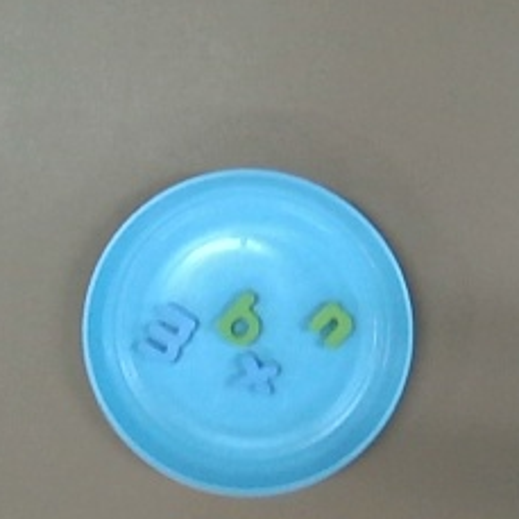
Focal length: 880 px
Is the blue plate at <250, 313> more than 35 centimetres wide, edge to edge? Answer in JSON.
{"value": false}

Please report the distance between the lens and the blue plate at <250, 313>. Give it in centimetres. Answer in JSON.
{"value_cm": 54.4}

